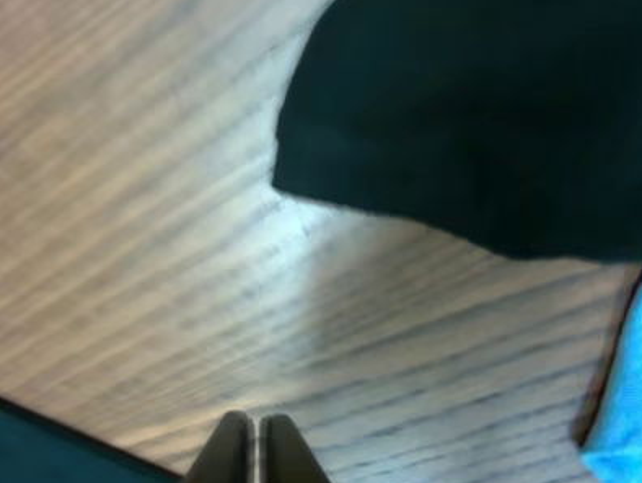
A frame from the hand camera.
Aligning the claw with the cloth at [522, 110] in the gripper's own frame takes 6.5 cm to the right and 4.8 cm up.
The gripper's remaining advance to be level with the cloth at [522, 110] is 6.0 cm.
